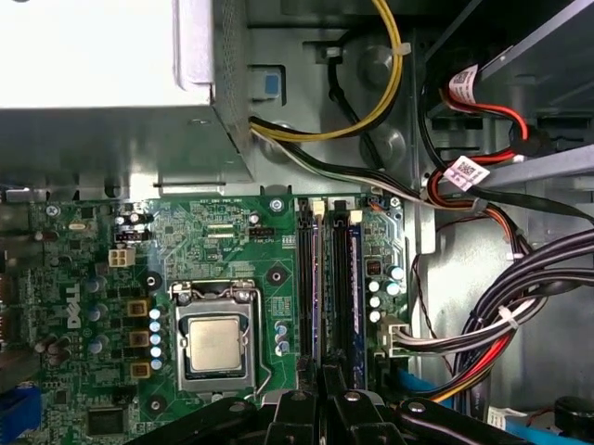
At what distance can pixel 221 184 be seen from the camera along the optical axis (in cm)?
22.7

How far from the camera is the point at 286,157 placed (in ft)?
0.765

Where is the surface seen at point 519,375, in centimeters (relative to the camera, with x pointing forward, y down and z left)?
(25.0, 10.2, -15.3)

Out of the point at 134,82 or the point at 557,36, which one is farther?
the point at 557,36

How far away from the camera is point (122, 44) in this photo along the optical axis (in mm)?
81

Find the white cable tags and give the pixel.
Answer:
[466,172]

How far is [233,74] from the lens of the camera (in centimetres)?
12.6

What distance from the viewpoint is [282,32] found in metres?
0.236

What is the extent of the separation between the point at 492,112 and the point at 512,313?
95 mm

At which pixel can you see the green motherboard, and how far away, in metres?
(233, 241), 0.224 metres

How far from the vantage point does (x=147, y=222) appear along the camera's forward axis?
0.221 metres

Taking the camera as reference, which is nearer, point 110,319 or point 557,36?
point 557,36

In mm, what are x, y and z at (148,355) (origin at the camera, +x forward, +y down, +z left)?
(219, 77, 88)

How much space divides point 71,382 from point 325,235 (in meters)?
0.176

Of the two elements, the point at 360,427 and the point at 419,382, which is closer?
the point at 360,427

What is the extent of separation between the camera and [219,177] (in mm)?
204

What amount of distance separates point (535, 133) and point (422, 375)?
6.41 inches

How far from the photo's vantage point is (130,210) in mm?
220

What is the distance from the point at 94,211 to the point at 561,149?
30.1 cm
